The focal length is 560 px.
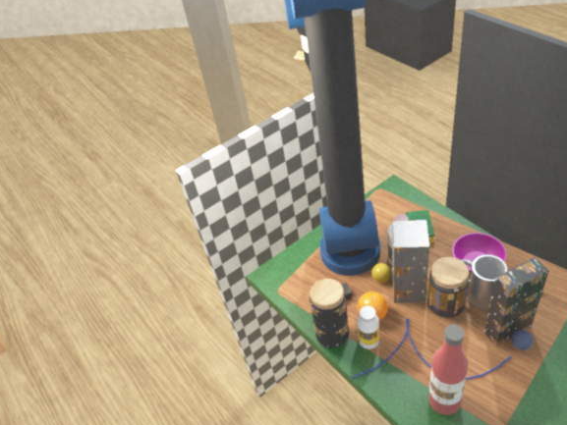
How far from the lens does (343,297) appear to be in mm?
1069

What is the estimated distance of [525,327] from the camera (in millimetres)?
1107

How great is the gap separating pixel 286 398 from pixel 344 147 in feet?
4.049

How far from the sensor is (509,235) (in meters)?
1.649

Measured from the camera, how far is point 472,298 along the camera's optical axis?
1170 millimetres

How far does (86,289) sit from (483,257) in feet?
6.271

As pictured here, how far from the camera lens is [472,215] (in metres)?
1.743

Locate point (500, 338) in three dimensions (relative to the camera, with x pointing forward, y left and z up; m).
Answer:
(1.086, -0.431, -0.250)

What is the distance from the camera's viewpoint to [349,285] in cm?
126.3

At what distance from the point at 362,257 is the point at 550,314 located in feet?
1.360

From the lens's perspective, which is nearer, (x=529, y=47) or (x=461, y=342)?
(x=461, y=342)

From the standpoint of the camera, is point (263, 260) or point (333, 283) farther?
point (263, 260)

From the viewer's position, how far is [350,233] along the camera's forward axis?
1.213 m

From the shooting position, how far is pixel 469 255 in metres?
1.269

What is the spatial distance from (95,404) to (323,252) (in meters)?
1.299

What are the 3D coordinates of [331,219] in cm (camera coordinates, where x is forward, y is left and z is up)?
(122.0, -10.6, -1.5)
